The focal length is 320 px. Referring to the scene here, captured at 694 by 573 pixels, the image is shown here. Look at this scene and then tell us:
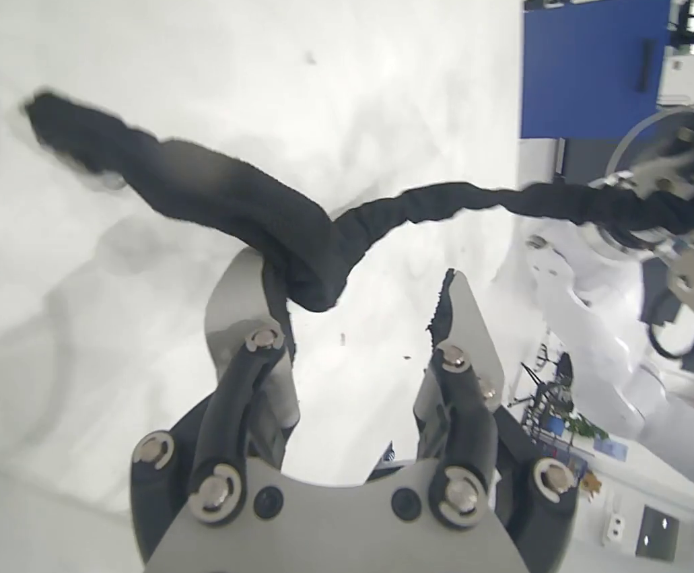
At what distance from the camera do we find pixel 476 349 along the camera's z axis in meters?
0.097

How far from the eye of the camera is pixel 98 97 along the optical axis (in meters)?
0.117

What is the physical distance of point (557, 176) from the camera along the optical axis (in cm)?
362.9

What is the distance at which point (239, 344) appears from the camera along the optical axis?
0.312 feet

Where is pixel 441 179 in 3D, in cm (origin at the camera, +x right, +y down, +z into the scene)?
(10.6, -12.1, 36.0)

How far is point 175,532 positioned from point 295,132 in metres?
0.196

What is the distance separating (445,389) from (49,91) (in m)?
0.165

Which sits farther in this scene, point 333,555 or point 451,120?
point 451,120

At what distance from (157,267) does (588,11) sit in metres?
1.361

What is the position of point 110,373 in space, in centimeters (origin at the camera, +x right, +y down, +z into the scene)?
(-10.9, 4.0, 14.4)

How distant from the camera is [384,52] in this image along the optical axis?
240 mm

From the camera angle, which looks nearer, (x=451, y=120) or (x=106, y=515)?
(x=106, y=515)

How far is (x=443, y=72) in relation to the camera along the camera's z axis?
1.024ft

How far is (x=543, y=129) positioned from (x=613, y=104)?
8.41 inches

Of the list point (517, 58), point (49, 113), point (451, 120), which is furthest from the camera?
point (517, 58)

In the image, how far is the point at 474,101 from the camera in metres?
0.382

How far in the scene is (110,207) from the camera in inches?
5.11

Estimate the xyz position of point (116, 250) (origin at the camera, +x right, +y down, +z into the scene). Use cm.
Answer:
(-10.0, -1.6, 13.5)

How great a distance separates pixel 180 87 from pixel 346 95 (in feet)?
0.388

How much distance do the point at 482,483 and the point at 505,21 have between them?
0.559 m

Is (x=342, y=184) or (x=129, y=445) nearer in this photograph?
(x=129, y=445)

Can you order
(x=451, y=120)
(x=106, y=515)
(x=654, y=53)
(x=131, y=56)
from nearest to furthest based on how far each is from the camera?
(x=131, y=56) → (x=106, y=515) → (x=451, y=120) → (x=654, y=53)

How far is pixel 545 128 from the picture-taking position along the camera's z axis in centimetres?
111.6
